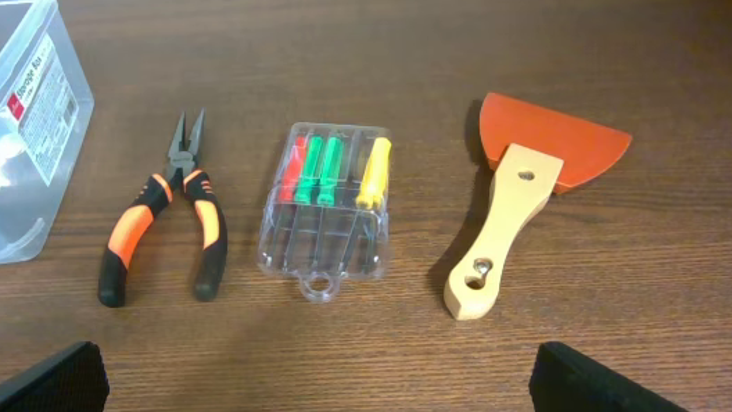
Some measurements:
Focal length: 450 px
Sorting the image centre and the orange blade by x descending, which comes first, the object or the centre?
the object
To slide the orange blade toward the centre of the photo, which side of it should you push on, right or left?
right
